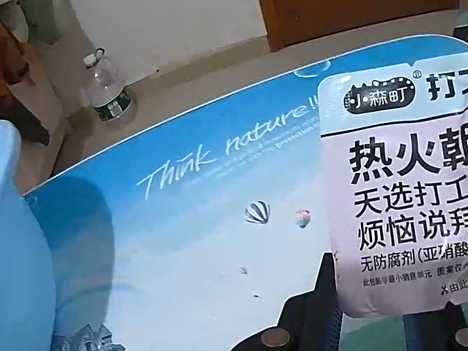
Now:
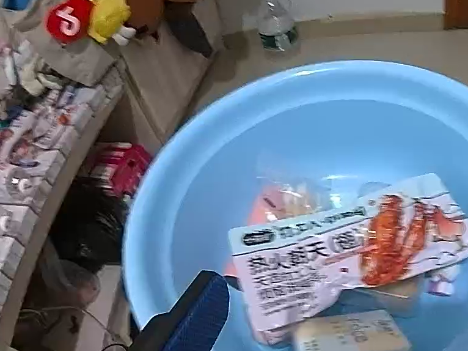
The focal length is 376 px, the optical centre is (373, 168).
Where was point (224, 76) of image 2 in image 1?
[72, 158]
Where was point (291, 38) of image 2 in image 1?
[123, 103]
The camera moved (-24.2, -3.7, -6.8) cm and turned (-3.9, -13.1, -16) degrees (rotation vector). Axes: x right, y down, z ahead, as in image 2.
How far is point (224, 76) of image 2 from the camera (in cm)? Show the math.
In image 1: (72, 158)
Lens distortion: too large to triangulate
Depth: about 148.2 cm
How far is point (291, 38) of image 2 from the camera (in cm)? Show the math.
In image 1: (123, 103)
Lens distortion: too large to triangulate
Depth: about 149.1 cm
